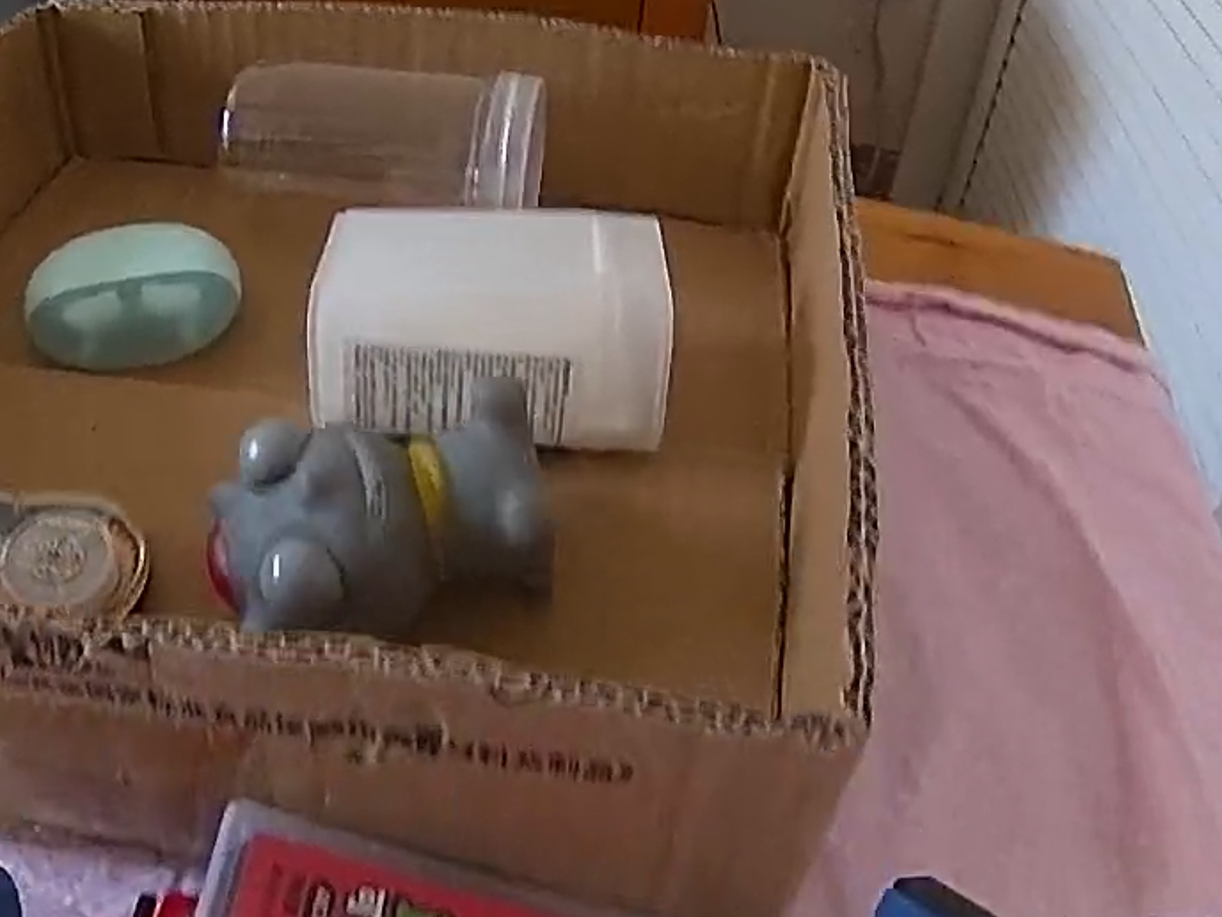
<question>If the arm must grab whichever item is horizontally nearer the left edge of the image, which does it take, the tape dispenser or the white bottle located at <498, 324>?</question>
<answer>the tape dispenser</answer>
<question>Rotate the picture so its right edge becomes the top. Is the white bottle located at <498, 324> now above or below the tape dispenser?</question>
<answer>above</answer>
<question>Suppose two copies of the grey toy animal slid sideways at the same speed in opposite directions. Which way, left or right, is the one that exits the photo last going?</question>
<answer>right</answer>
<question>If this photo were flipped top-to-bottom, on which side would the grey toy animal appear, right or left?</question>
<answer>left</answer>
<question>Which side of the frame should the arm head for if it wants to touch the box located at <214, 733>: right or left?</question>
<answer>left</answer>
